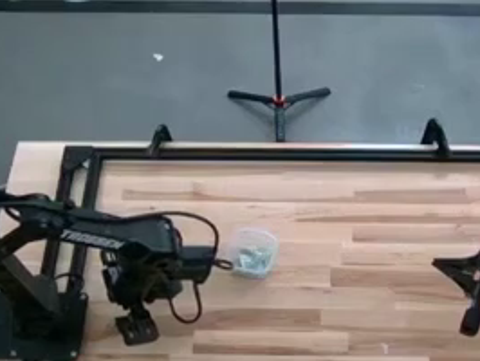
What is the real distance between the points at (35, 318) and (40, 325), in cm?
1.9
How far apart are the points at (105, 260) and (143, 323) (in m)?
0.13
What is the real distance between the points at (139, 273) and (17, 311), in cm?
20.0
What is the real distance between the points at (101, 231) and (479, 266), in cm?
57.0
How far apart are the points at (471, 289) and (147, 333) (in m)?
0.53
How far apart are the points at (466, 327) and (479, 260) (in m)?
0.11
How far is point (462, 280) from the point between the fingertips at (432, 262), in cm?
6.2
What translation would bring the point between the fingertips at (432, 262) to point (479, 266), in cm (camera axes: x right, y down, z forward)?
6.6, 0.5, -3.6
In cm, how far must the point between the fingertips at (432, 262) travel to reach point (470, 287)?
7.6
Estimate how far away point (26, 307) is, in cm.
88.8
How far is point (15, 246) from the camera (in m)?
0.71
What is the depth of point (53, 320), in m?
0.93
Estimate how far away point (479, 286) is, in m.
0.91
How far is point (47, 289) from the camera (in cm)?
91.1
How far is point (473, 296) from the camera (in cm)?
90.5
